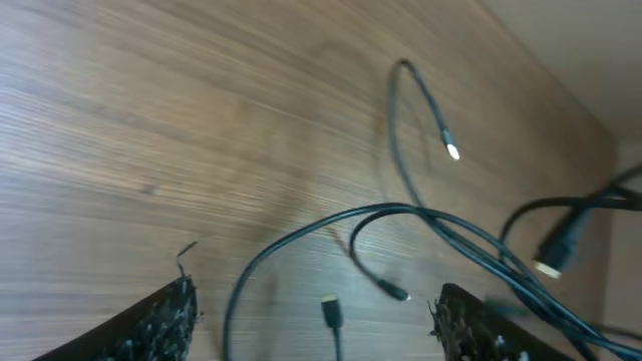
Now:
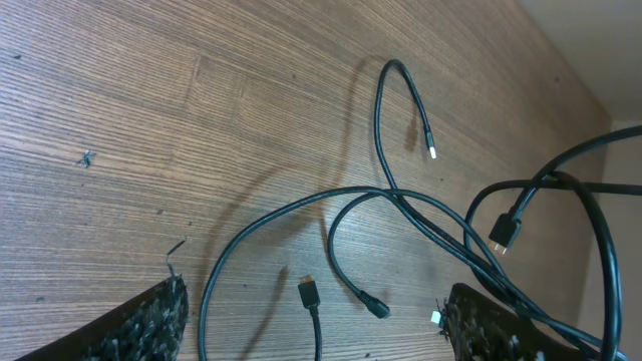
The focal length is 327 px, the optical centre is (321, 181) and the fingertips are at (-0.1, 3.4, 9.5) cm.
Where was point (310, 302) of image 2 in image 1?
[334, 321]
